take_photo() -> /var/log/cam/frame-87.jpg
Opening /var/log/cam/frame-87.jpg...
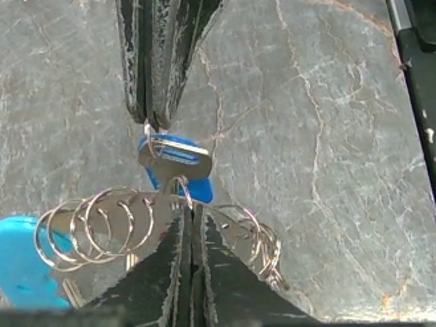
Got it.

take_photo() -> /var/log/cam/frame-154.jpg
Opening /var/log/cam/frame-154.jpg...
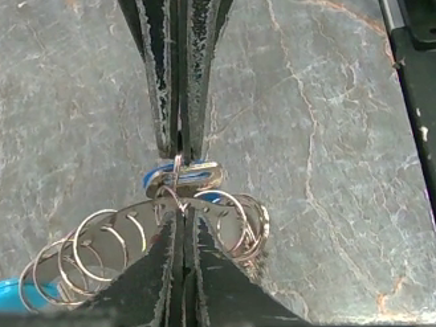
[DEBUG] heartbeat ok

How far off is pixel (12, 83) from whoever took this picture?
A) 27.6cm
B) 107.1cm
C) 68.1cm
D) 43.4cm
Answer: D
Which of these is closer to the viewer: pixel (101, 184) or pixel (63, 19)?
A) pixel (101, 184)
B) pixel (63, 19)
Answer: A
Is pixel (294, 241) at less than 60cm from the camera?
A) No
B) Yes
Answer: B
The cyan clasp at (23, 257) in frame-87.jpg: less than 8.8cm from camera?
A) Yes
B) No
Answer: B
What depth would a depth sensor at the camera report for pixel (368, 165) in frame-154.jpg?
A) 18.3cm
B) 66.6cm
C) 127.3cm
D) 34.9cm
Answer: D
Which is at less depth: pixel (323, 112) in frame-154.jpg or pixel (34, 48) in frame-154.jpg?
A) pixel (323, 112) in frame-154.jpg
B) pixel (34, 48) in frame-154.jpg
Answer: A
